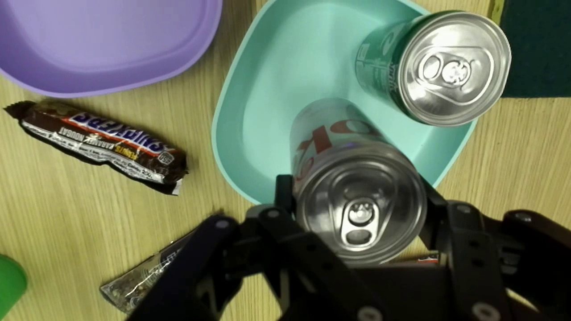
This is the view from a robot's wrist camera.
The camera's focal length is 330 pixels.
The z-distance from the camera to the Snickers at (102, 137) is 258 millimeters.
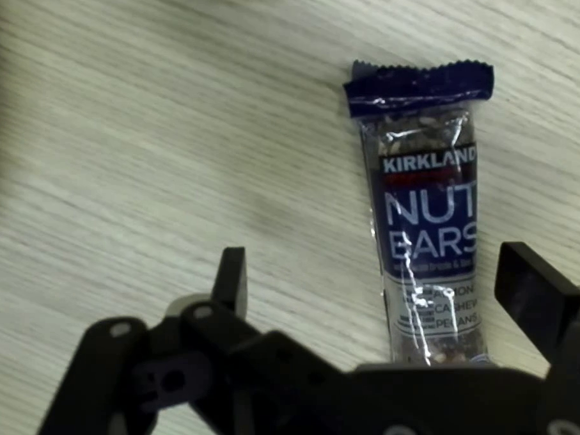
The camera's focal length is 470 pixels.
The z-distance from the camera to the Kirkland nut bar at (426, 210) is 155 millimeters.
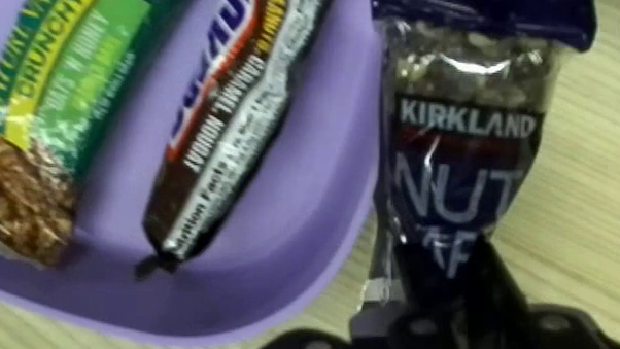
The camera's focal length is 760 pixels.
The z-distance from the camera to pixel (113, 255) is 254 millimeters.
